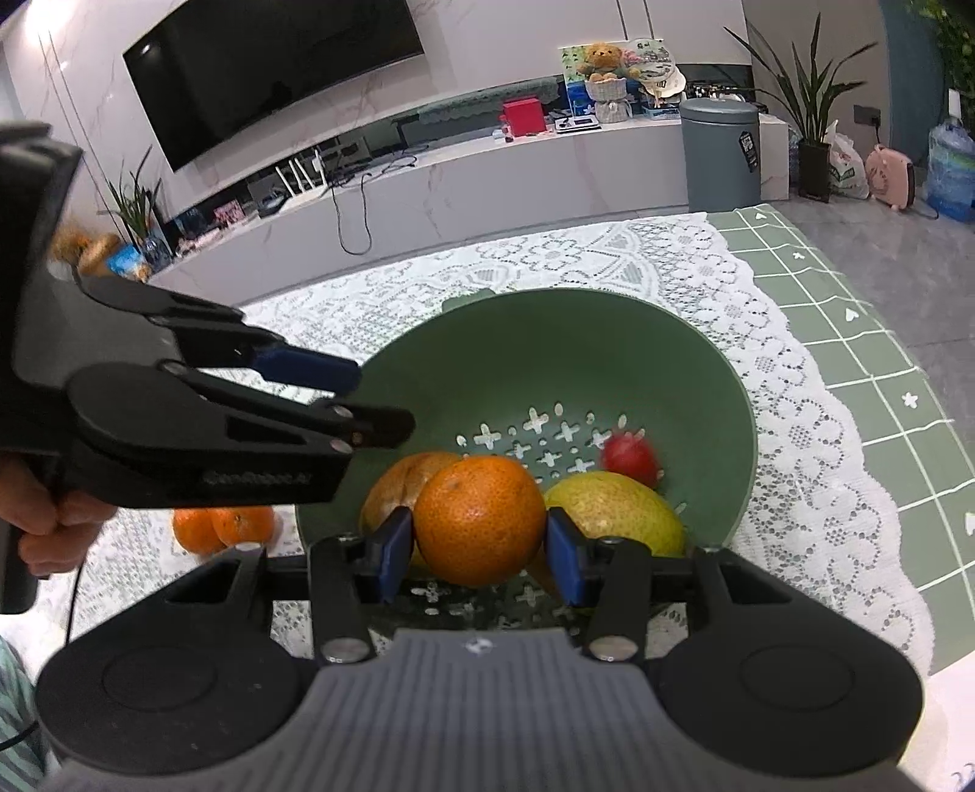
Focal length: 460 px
What's the camera's distance to the yellow-green fruit?

Approximately 6.6 inches.

How wide does the hand have to open to take the orange near x=479, y=515?

Approximately 1.6 inches.

Who's farther from the camera here, the orange near x=479, y=515 or the green bowl?

The green bowl.

